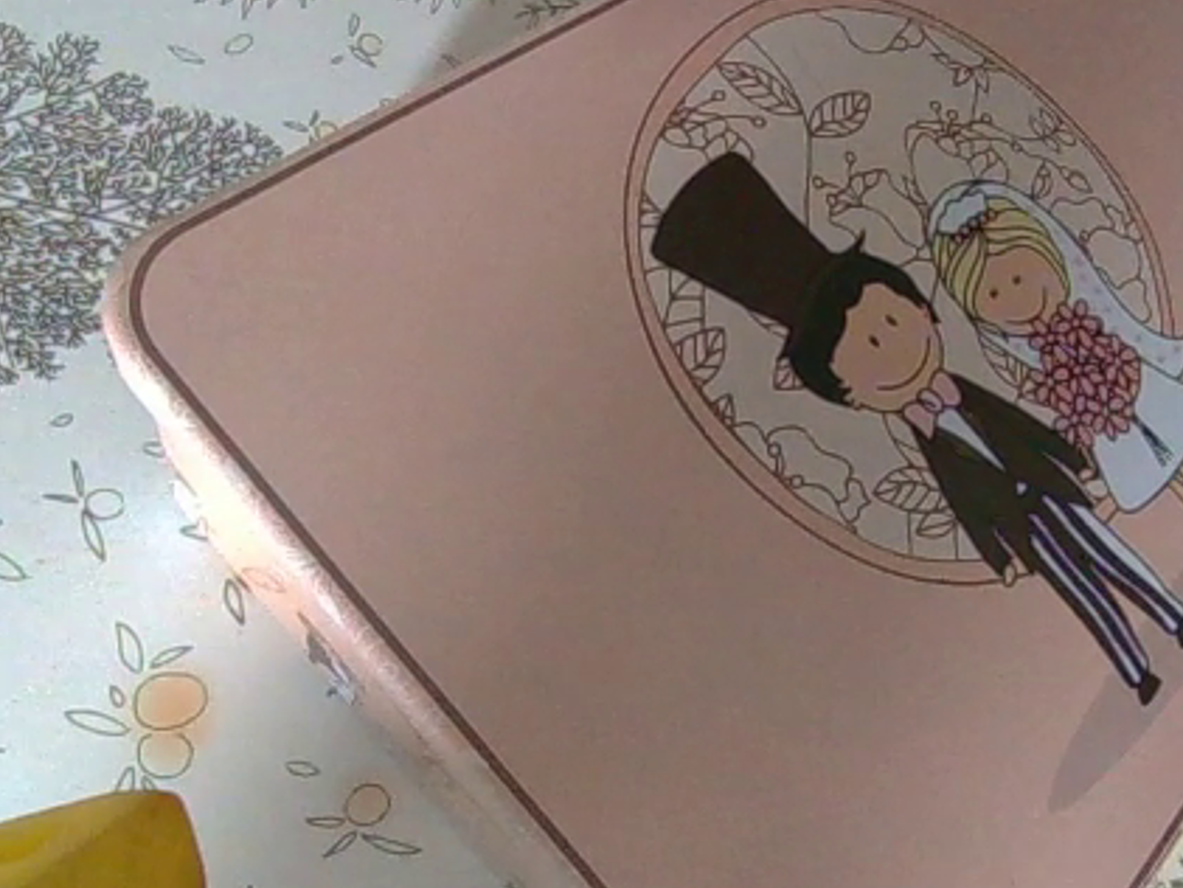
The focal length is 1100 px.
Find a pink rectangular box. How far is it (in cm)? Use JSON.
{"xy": [816, 422], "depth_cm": 18.5}
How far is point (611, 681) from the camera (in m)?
0.158
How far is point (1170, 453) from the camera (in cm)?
21.1
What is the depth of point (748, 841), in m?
0.158
